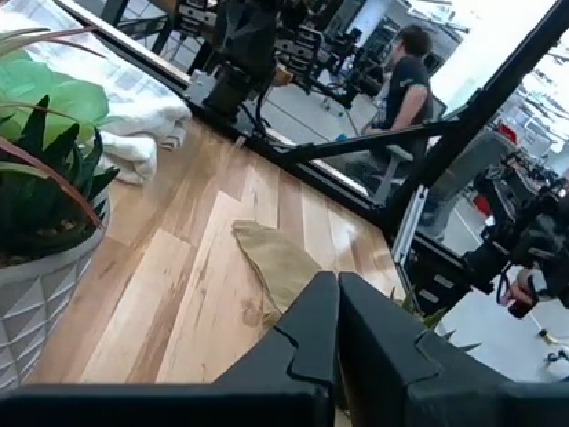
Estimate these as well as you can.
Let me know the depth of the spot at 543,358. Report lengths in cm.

318.4

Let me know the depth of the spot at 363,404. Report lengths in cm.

8.0

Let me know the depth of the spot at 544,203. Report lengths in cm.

75.3

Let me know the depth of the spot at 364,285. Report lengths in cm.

9.7

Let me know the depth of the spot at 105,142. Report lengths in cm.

44.9

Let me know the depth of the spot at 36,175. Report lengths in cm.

14.5

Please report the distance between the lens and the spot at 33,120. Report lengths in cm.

15.7

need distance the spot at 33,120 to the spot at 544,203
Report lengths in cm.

80.4

